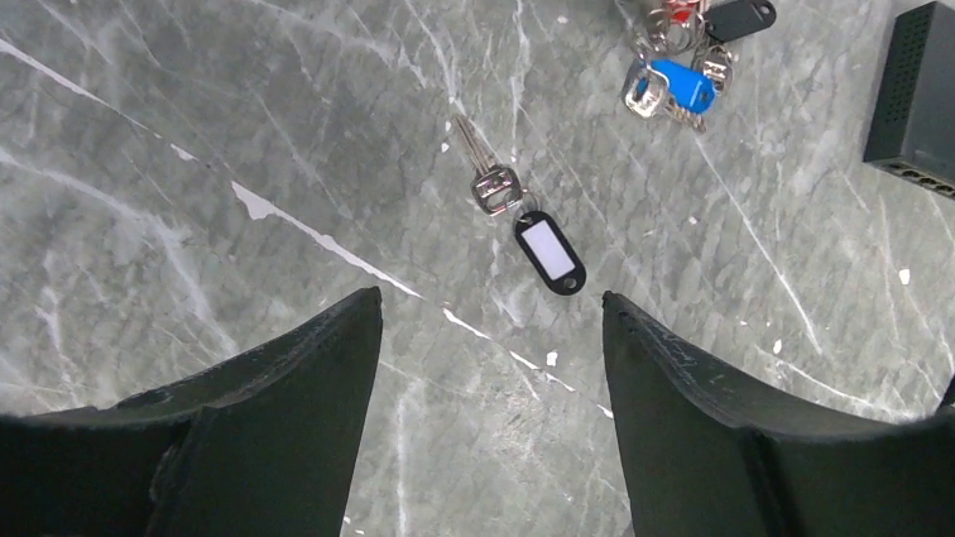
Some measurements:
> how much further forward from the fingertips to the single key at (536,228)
9.8 centimetres.
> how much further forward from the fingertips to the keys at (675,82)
17.8 centimetres.
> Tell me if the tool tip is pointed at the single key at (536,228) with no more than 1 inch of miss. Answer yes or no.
No.
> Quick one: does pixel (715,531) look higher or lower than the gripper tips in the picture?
Lower.
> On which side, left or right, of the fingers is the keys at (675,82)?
Right.
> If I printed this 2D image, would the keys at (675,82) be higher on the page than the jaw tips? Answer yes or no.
Yes.
